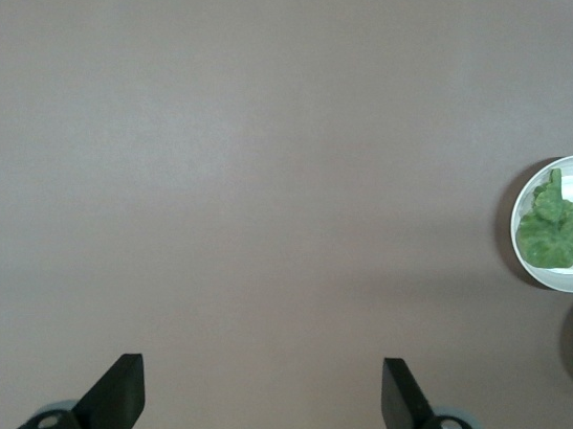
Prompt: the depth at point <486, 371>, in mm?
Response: The camera is 619 mm from point <486, 371>.

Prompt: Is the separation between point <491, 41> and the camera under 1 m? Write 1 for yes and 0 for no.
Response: 1

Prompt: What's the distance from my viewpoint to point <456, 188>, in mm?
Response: Maybe 597 mm.

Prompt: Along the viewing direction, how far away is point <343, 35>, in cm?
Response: Estimated at 58.6 cm.

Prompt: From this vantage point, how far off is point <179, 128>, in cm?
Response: Close to 60.8 cm.

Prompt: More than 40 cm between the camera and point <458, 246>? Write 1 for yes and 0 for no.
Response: 1

